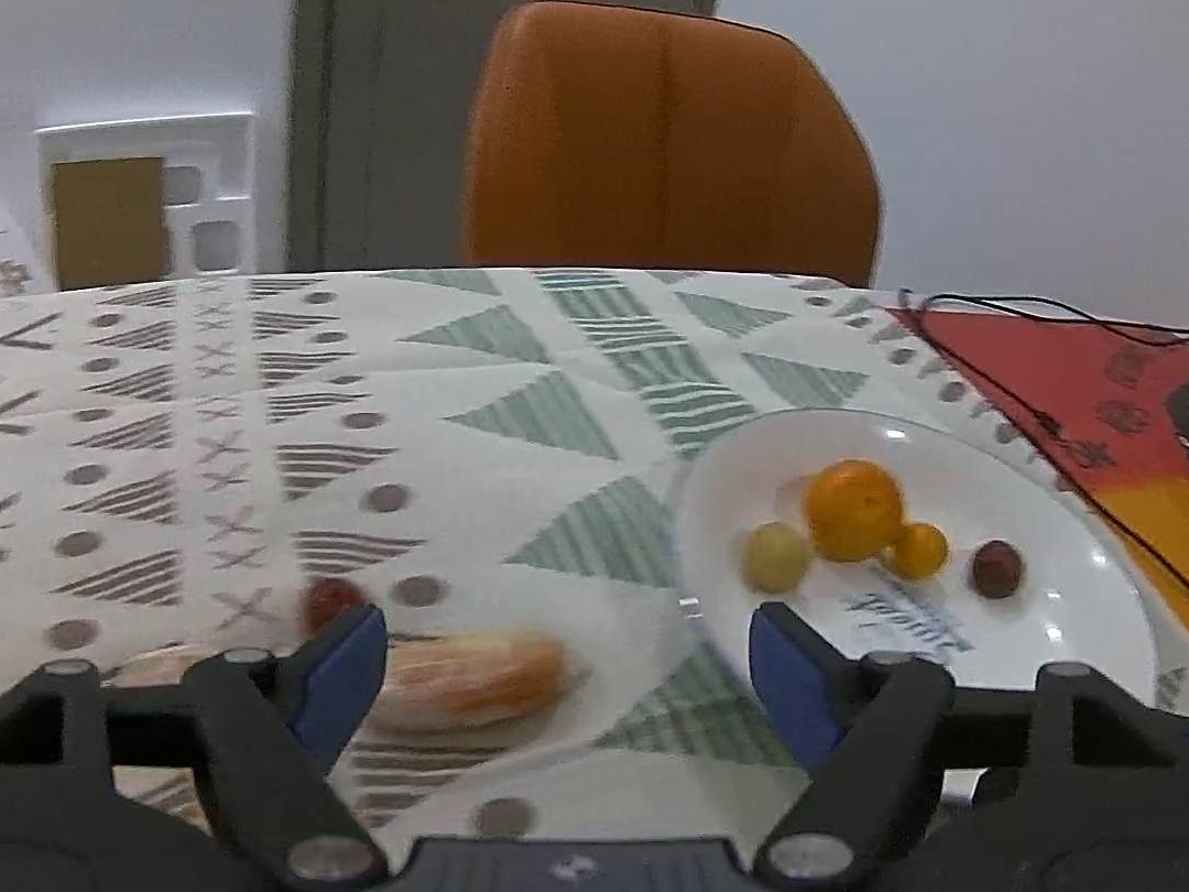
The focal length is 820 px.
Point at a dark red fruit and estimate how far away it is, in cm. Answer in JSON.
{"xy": [995, 567], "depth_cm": 31.1}
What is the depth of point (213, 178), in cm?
147.8
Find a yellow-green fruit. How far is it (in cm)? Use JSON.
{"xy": [775, 556], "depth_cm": 29.5}
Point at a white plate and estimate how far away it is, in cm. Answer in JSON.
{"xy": [1065, 637], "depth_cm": 28.9}
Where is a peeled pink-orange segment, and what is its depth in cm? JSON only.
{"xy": [475, 677], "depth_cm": 23.5}
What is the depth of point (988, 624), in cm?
30.2
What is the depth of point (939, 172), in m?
1.10
